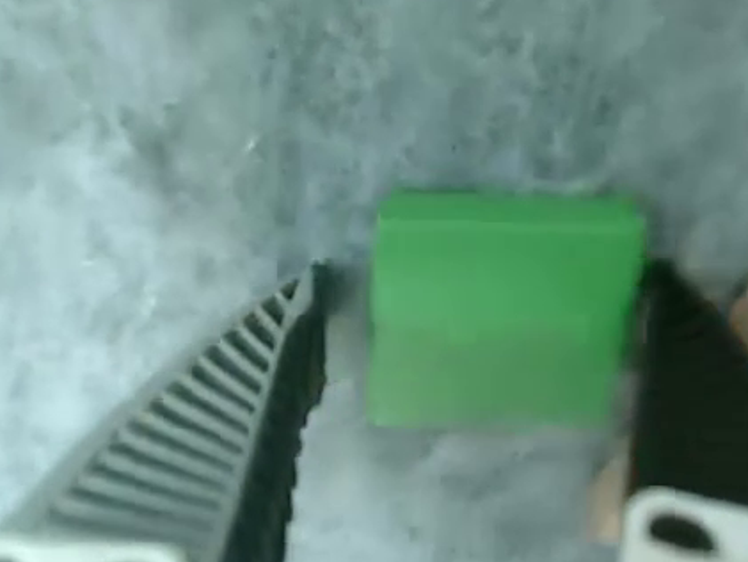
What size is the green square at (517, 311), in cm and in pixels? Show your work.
Actual span ≈ 3.4 cm
Edge pixels: (372, 308), (630, 315)
Span in the image = √((630 − 372)² + (315 − 308)²) = 258 px
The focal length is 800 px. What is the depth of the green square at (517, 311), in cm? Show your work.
Depth = focal length × actual span ÷ span in the image = 800 × 3.4 ÷ 258 = 10.5 cm
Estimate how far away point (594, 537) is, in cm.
13.7
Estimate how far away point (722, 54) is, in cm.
10.0
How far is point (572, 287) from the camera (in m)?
0.104
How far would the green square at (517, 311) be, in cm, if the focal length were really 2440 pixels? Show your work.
Depth = focal length × actual span ÷ span in the image = 2440 × 3.4 ÷ 258 = 32.2 cm
